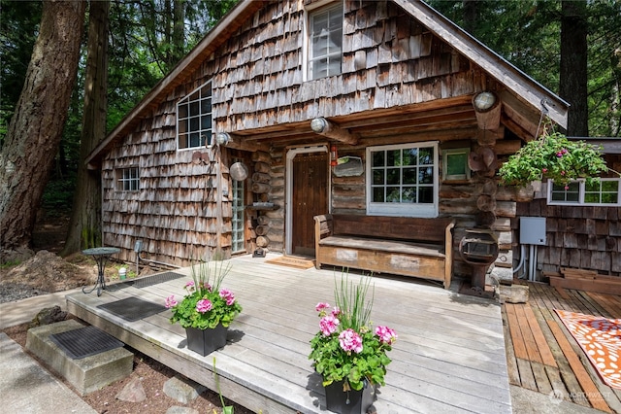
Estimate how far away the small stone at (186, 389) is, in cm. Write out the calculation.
Endpoints: (164, 382), (197, 397)
Physical size: about 30.1 cm
Size in pixels = sqrt((197 - 164)^2 + (397 - 382)^2) = 36 px
Focal length: about 300 px
Depth = focal length * physical size / size in pixels = 300 * 30.1 / 36 = 250.8 cm
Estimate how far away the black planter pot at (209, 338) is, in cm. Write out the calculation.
Endpoints: (186, 339), (226, 339)
Physical size: about 31.0 cm
Size in pixels = 226 - 186 = 40 px
Depth = focal length * physical size / size in pixels = 300 * 31.0 / 40 = 232.5 cm
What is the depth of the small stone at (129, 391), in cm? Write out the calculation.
Endpoints: (116, 395), (146, 395)
Physical size: about 24.4 cm
Size in pixels = 146 - 116 = 30 px
Depth = focal length * physical size / size in pixels = 300 * 24.4 / 30 = 244.0 cm
